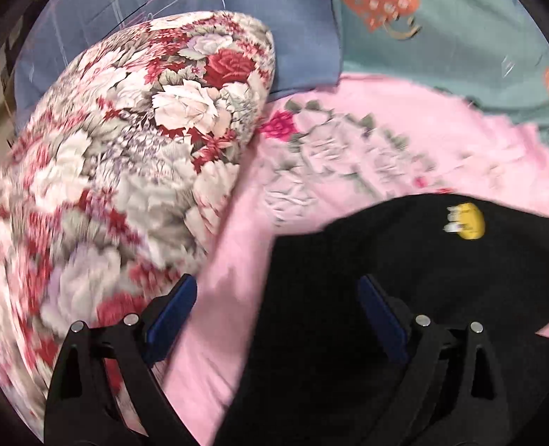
depth of the blue cloth seen at (297, 52) = 11.0 inches
depth of the big rose-patterned pillow seen at (118, 174) = 4.9 inches
pixel (250, 310) depth = 6.7 inches
farther one between pixel (360, 117) and pixel (387, 70) = pixel (387, 70)
pixel (112, 230) distance from lens = 4.4 inches
